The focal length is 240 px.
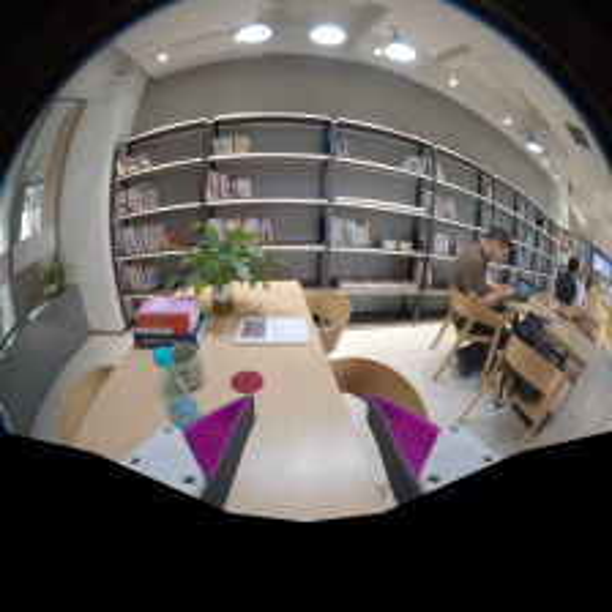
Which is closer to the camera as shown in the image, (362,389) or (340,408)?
(340,408)

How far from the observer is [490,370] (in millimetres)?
1573

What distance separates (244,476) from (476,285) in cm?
172.0

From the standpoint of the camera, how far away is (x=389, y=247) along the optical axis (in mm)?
2261

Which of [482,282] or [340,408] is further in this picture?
[482,282]

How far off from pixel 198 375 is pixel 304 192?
207.0 cm

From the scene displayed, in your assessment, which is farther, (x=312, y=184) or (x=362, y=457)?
(x=312, y=184)

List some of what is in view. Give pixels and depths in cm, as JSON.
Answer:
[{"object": "blue-green tint", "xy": [178, 381], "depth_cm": 33.2}, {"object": "long pale wooden bench", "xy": [301, 411], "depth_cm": 51.3}, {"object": "leafy green potted plant", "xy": [228, 260], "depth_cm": 77.8}, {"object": "open white booklet", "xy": [271, 331], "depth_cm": 81.1}]

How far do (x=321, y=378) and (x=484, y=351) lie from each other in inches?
68.61

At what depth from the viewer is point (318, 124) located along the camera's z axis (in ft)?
5.953

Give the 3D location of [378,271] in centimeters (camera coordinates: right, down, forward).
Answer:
(80.7, -37.7, 260.6)

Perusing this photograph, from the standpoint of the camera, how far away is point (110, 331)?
1968 millimetres

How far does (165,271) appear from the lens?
2243mm

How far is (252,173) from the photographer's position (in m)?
2.001

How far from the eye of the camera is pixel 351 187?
2.165 m

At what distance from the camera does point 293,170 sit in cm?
205.3

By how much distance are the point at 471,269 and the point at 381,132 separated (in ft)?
5.188

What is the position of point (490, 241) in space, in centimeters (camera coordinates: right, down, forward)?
(128.0, -44.3, 124.7)
